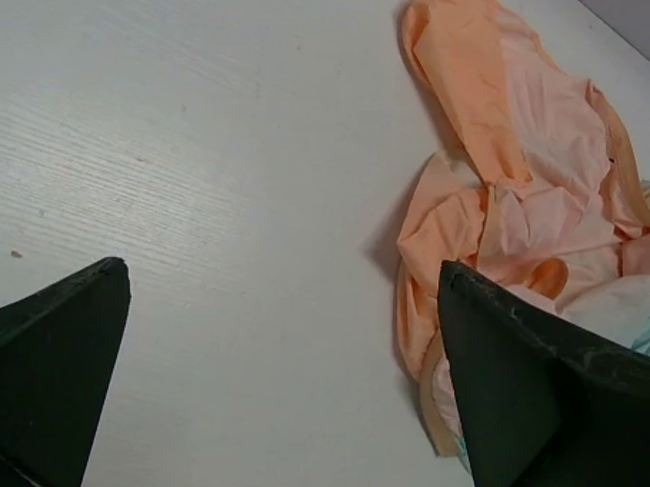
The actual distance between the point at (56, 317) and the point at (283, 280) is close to 336 millimetres.
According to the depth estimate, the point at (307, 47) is 468 millimetres from the camera.
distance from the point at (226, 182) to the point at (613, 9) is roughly 571 millimetres
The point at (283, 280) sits 442 millimetres from the camera.
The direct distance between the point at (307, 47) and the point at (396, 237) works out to 183 millimetres.
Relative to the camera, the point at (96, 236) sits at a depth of 369 millimetres.
